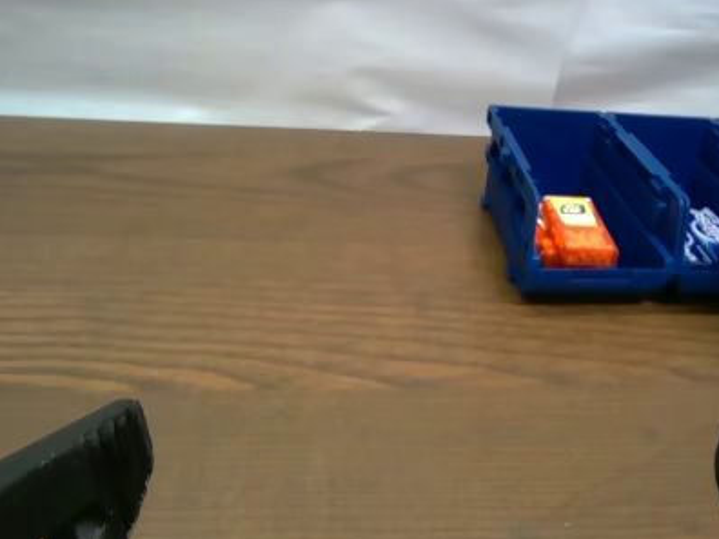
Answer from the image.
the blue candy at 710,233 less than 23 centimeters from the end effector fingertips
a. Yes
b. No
b

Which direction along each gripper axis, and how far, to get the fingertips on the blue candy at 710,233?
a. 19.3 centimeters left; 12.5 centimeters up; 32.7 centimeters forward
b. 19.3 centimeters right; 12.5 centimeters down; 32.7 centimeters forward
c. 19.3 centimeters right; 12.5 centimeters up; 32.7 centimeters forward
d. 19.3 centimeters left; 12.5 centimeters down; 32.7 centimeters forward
b

